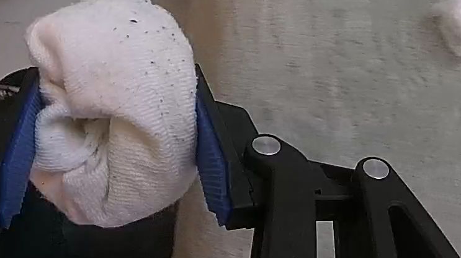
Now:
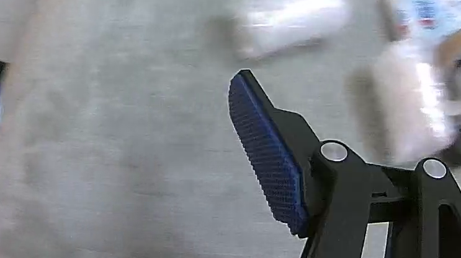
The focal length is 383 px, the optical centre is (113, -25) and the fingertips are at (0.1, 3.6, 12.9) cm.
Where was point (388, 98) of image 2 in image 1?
out of view
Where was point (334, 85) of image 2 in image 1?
out of view
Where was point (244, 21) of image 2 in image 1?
[458, 20]
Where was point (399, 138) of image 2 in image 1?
out of view
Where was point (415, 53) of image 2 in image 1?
out of view
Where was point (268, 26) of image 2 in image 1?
out of view
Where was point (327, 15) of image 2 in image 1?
out of view
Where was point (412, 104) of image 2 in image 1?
out of view
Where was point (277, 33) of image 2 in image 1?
out of view
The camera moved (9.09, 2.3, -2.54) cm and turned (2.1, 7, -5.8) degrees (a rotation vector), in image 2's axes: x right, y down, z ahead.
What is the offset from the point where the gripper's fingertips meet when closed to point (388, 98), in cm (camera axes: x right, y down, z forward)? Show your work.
Match in image 1: out of view, so can't triangulate
Estimated depth: about 14.6 cm
Right of the camera: about 13.7 cm
Down from the camera: about 6.1 cm
From the fingertips = (right, down, depth) - fingertips = (13.7, 6.1, 14.6) - (0.1, 3.6, 12.9) = (13.6, 2.5, 1.7) cm
Would the fingertips close on that exact spot? no
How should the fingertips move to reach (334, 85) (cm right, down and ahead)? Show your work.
Match in image 1: out of view, so can't triangulate
Estimated depth: about 17.0 cm
Right of the camera: about 11.6 cm
Down from the camera: about 5.8 cm
From the fingertips = (right, down, depth) - fingertips = (11.6, 5.8, 17.0) - (0.1, 3.6, 12.9) = (11.5, 2.2, 4.1) cm
Would the fingertips close on that exact spot? no
